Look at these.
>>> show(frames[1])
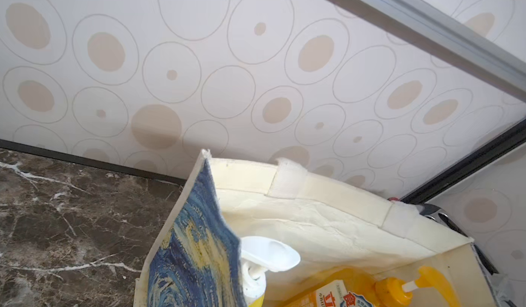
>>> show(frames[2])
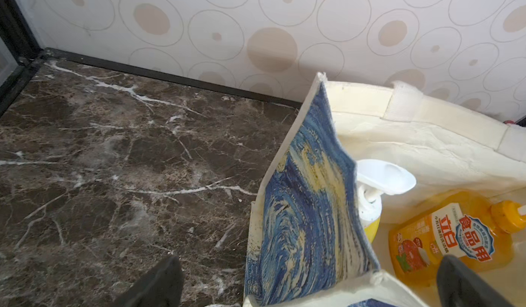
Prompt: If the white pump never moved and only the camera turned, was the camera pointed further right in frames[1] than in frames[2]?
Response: Yes

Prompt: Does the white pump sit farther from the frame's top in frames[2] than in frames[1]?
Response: No

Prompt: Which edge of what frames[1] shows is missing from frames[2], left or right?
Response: Right

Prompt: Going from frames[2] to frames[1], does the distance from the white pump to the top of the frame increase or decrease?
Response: Increase

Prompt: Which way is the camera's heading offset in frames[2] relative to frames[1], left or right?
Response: Left

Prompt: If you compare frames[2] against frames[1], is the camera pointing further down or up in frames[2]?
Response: Down

